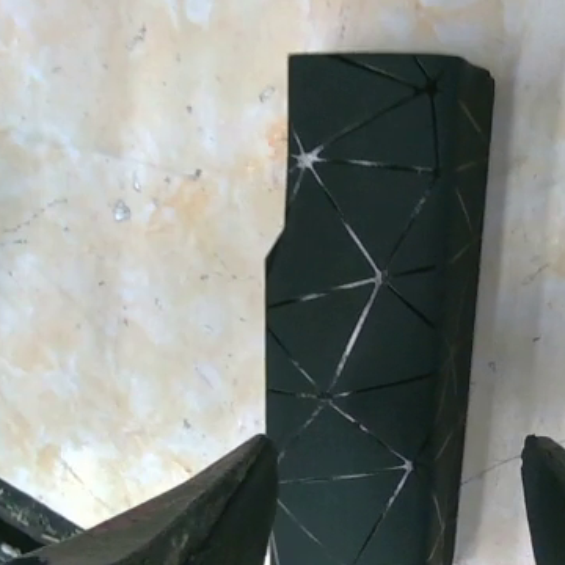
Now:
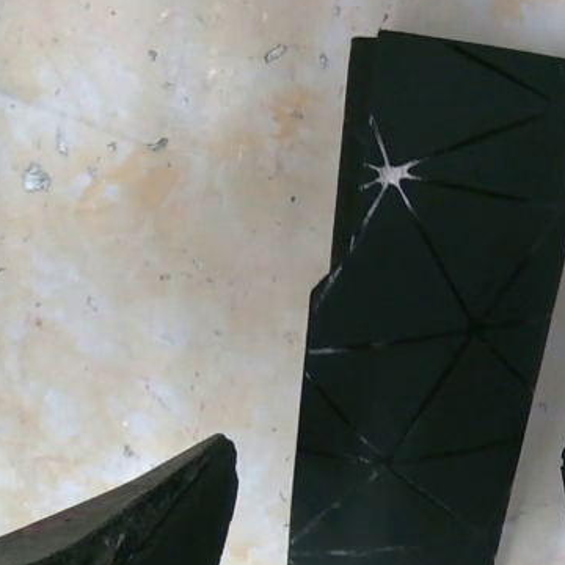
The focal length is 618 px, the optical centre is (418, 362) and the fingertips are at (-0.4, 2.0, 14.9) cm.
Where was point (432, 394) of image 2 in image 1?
[354, 336]
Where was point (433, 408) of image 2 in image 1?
[357, 348]
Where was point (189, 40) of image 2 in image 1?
[211, 94]
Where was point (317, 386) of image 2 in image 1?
[274, 336]
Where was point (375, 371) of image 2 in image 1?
[311, 319]
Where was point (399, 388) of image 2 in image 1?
[329, 332]
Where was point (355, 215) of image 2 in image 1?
[287, 196]
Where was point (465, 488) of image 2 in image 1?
[391, 421]
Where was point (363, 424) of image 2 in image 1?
[307, 365]
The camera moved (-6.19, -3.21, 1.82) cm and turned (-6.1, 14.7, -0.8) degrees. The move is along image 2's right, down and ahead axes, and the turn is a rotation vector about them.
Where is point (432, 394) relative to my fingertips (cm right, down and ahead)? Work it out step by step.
Match in image 1: (354, 336)
Lens distortion: small
Corrected for the turn = (354, 336) rotated by (6.1, -14.7, 0.8) degrees = (185, 263)
Parallax in x = 185 - 432 = -247 px
Pixels from centre = 185 - 418 = -233 px
Depth = (focal length * move right - pixels from centre * move ahead) / parallax = (618 * (-6.19) - (-233) * 1.82) / (-247) = (-3825.42 - (-424.06)) / (-247) = -3401.36 / (-247) = 13.8 cm
Right of the camera = (x - centre x) * depth / focal length = (432 - 418) * 13.8 / 618 = 0.3 cm
Down from the camera = (y - centre y) * depth / focal length = (394 - 362) * 13.8 / 618 = 0.7 cm
Offset = (right, down, depth) - fingertips = (0.3, 0.7, 13.8) - (-0.4, 2.0, 14.9) = (0.7, -1.3, -1.1) cm
Would the fingertips close on that exact spot? maybe
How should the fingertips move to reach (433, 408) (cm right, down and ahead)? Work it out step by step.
Match in image 1: (357, 348)
Lens distortion: small
Corrected for the turn = (357, 348) rotated by (6.1, -14.7, 0.8) degrees = (188, 276)
Parallax in x = 188 - 433 = -245 px
Pixels from centre = 188 - 418 = -230 px
Depth = (focal length * move right - pixels from centre * move ahead) / parallax = (618 * (-6.19) - (-230) * 1.82) / (-245) = (-3825.42 - (-418.6)) / (-245) = -3406.82 / (-245) = 13.9 cm
Right of the camera = (x - centre x) * depth / focal length = (433 - 418) * 13.9 / 618 = 0.3 cm
Down from the camera = (y - centre y) * depth / focal length = (408 - 362) * 13.9 / 618 = 1.0 cm
Offset = (right, down, depth) - fingertips = (0.3, 1.0, 13.9) - (-0.4, 2.0, 14.9) = (0.7, -1.0, -1.0) cm
Would the fingertips close on that exact spot? maybe
